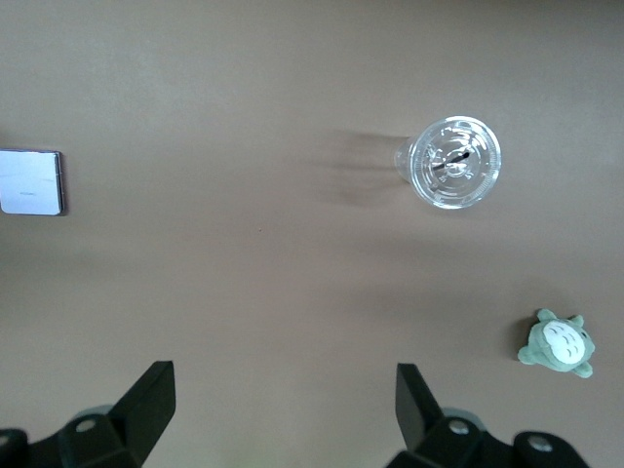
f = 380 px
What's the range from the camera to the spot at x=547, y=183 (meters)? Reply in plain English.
The distance between the lens and the spot at x=547, y=183 is 0.554 meters.
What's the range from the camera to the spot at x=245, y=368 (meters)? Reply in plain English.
The distance between the lens and the spot at x=245, y=368 is 0.597 meters.
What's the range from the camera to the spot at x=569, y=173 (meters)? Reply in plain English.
The distance between the lens and the spot at x=569, y=173 is 0.553 meters.
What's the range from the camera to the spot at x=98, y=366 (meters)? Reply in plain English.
The distance between the lens and the spot at x=98, y=366 is 0.584 meters.
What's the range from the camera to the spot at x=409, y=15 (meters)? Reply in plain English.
The distance between the lens and the spot at x=409, y=15 is 0.494 meters.
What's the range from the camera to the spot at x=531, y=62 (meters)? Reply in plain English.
The distance between the lens and the spot at x=531, y=62 is 0.515 meters.
